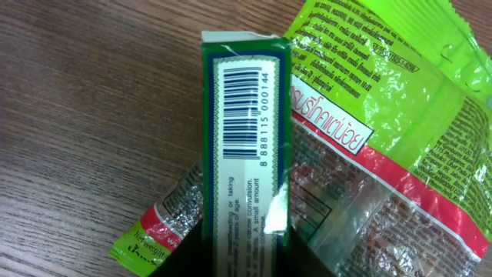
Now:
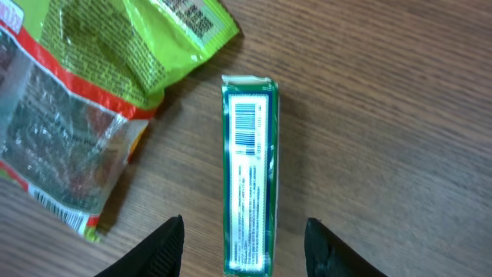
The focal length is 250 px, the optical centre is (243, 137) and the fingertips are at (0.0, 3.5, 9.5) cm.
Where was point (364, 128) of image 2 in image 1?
out of view
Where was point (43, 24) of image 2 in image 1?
[428, 150]
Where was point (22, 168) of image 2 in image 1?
out of view
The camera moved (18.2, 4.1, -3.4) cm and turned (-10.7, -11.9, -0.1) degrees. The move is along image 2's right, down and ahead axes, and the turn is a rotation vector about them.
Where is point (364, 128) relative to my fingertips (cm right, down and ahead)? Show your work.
Match in image 1: out of view, so can't triangulate
Depth by eye ≈ 13.5 cm
Right of the camera = (x - centre x) * depth / focal length = (364 - 243) * 13.5 / 250 = 6.5 cm
Down from the camera = (y - centre y) * depth / focal length = (128 - 137) * 13.5 / 250 = -0.5 cm
From the fingertips = (right, down, depth) - fingertips = (6.5, -0.5, 13.5) - (0.0, 3.5, 9.5) = (6.5, -4.0, 4.0) cm
Is that point where the fingertips would close? no
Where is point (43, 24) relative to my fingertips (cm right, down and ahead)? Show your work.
Match in image 1: (428, 150)
Lens distortion: small
Without the rotation = (428, 150) rotated by (10.7, 11.9, 0.1) degrees = (527, 101)
Shift in x = 527 - 43 = 484 px
Pixels from centre = 527 - 243 = 284 px
Depth = (focal length * move right - pixels from centre * move ahead) / shift = (250 * 18.2 - 284 * (-3.4)) / 484 = (4550 - (-965.6)) / 484 = 5515.6 / 484 = 11.4 cm
Right of the camera = (x - centre x) * depth / focal length = (43 - 243) * 11.4 / 250 = -9.1 cm
Down from the camera = (y - centre y) * depth / focal length = (24 - 137) * 11.4 / 250 = -5.2 cm
From the fingertips = (right, down, depth) - fingertips = (-9.1, -5.2, 11.4) - (0.0, 3.5, 9.5) = (-9.1, -8.7, 1.9) cm
Is that point where the fingertips would close? no
